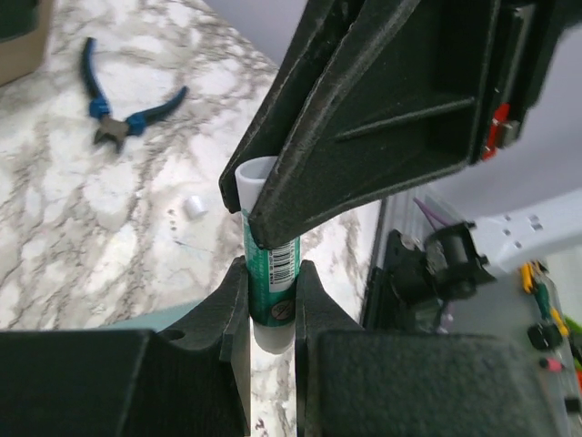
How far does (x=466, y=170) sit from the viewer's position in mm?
713

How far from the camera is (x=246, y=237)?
111mm

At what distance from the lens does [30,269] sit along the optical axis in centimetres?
28.5

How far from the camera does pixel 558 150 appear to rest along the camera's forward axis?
0.63 m

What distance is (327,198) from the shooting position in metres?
0.11

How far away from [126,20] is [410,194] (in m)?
0.54

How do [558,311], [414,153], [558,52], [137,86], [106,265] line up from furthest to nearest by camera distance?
1. [558,311]
2. [558,52]
3. [137,86]
4. [106,265]
5. [414,153]

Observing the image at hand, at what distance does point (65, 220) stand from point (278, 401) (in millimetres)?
331

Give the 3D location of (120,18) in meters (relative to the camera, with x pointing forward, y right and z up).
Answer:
(0.460, -0.226, 0.266)

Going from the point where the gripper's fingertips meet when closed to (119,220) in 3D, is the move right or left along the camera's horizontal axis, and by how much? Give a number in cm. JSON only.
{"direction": "left", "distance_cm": 16.3}

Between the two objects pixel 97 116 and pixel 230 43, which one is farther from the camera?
pixel 230 43

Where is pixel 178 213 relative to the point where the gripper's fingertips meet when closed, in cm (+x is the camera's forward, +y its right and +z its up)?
(23.7, -11.8, 2.9)

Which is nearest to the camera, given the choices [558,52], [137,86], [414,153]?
[414,153]

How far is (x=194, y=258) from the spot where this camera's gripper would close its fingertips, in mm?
246

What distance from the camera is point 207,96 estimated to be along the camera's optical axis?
19.29 inches

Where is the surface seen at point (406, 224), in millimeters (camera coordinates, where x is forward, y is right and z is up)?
(640, 203, -3)

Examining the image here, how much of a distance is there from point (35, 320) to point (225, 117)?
1.075 feet

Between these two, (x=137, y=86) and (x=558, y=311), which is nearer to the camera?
(x=137, y=86)

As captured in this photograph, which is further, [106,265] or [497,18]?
[106,265]

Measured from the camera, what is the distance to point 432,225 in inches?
26.79

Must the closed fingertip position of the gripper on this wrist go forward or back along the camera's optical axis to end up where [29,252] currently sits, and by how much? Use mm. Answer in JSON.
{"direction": "forward", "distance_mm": 141}

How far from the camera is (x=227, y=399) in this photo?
5.6cm

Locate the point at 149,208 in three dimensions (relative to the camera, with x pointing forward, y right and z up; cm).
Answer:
(36.9, -15.0, 1.5)

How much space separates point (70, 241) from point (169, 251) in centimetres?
8.7

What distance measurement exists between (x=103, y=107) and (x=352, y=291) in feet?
1.22

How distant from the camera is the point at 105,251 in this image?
1.066ft

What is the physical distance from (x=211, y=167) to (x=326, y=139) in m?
0.36
